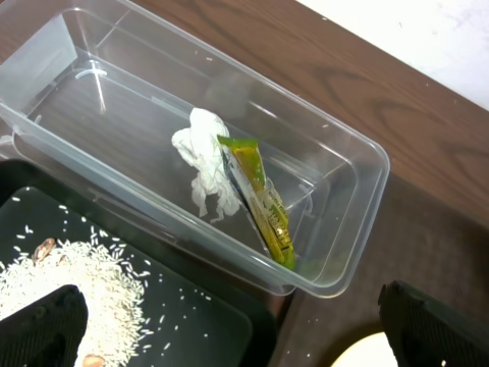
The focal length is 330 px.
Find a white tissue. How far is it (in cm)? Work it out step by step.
Location: (195, 143)
Edge pixels: (191, 113), (227, 214)
Apparent size = √((227 − 191)² + (214 − 113)²) = 107 px
Physical size ≈ 10.3 cm
Depth = focal length × physical size / apparent size = 330 × 10.3 / 107 = 31.8 cm
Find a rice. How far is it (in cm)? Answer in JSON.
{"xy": [28, 280], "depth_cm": 27.5}
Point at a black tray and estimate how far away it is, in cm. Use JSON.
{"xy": [231, 317], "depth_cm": 29.7}
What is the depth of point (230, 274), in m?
0.31
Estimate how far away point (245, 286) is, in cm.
30.9
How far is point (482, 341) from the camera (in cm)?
6.1
